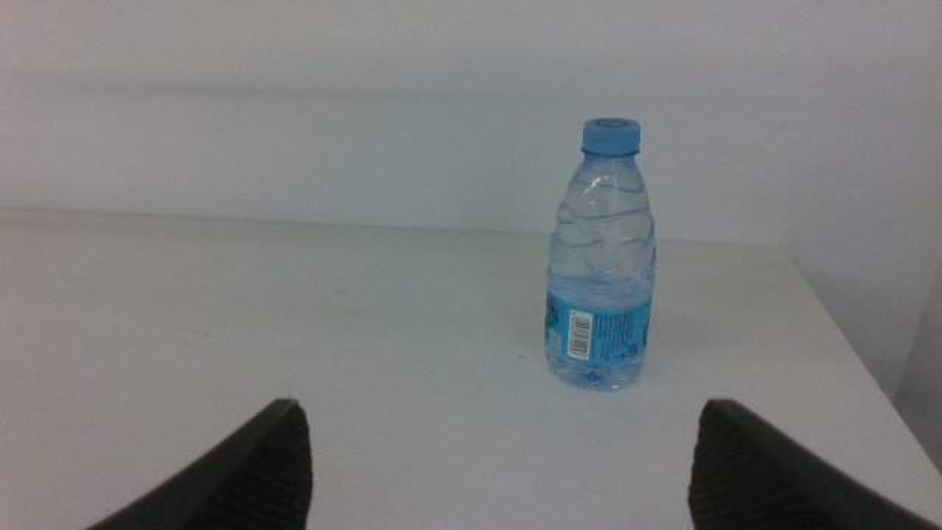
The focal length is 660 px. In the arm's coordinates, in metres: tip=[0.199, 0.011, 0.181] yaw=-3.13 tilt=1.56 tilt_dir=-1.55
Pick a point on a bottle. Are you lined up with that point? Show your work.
Bottle: pixel (604, 256)
Going straight down, the gripper lands: below the picture
Offset right in the picture ≈ 0.067 m
Offset up in the picture ≈ 0.260 m
Picture right, in the arm's axes = (cos(yaw), sin(yaw)) = (cos(-3.13), sin(-3.13)) = (-1.000, -0.012)
Picture up, in the arm's axes = (-sin(yaw), cos(yaw)) = (0.012, -1.000)
Move = offset right × picture right + offset up × picture up = 0.067 × (-1.000, -0.012) + 0.260 × (0.012, -1.000) = (-0.064, -0.261) m
Goal = tip + move = (0.199, 0.011) + (-0.064, -0.261) = (0.135, -0.250) m
Length of the move = √((-0.064)² + (-0.261)²) = 0.269 m
Lined up (within 0.02 m)? 0.269 ≥ 0.02, so no
